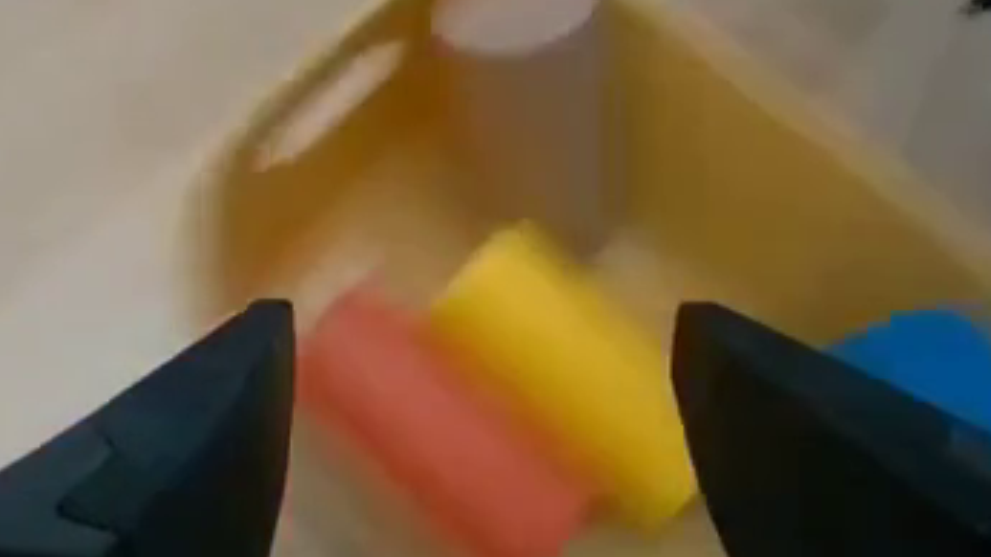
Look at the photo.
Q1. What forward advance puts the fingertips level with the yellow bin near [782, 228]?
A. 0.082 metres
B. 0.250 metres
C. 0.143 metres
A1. A

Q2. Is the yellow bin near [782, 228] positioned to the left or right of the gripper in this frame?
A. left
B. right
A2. B

